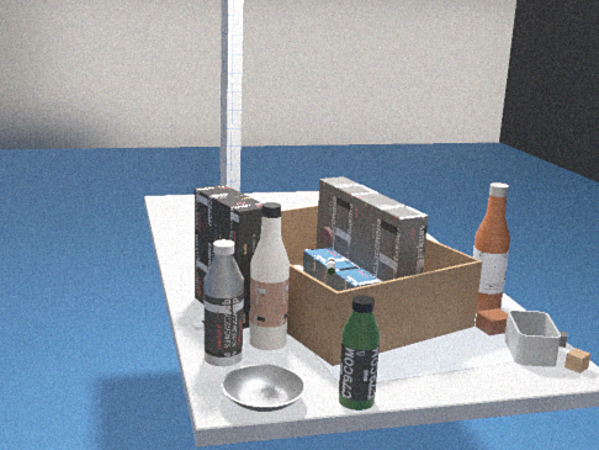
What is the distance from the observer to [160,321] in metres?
2.752

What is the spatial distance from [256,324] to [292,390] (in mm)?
158

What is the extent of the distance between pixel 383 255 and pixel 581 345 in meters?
1.714

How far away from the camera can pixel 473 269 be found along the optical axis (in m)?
1.281

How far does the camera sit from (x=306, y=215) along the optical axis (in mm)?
1556

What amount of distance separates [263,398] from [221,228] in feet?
1.059

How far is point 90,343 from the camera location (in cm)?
256.1

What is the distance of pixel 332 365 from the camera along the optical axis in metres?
1.164

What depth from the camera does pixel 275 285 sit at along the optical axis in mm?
1175

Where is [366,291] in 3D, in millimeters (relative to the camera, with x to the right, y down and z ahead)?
(101, 101, 1159)

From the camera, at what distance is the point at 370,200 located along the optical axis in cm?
131.1

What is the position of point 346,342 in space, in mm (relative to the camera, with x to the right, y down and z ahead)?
(64, 157, 1028)

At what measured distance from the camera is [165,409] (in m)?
2.186

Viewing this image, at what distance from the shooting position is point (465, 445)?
2.085 m

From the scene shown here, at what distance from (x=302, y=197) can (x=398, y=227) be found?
0.865 meters

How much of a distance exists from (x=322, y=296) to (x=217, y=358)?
0.601ft

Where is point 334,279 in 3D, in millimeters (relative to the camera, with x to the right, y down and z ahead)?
(60, 93, 1317)
